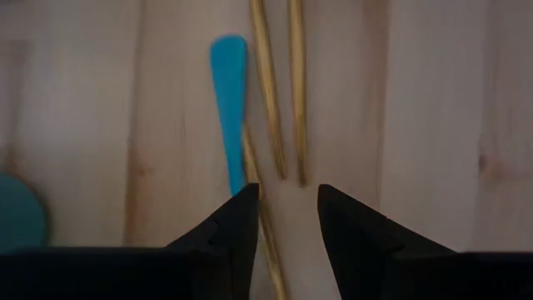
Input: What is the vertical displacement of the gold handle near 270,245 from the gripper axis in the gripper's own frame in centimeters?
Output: 3.8 down
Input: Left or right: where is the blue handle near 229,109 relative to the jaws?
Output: left
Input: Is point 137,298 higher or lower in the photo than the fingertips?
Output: Lower.
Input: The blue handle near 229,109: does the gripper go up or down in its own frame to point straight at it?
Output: up
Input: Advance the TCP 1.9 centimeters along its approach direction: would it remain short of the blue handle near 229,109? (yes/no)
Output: Yes.
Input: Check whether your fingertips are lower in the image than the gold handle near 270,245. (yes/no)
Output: No.
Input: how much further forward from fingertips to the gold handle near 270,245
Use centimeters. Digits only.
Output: 1.9
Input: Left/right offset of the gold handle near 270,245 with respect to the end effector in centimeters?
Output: 0.9 to the left
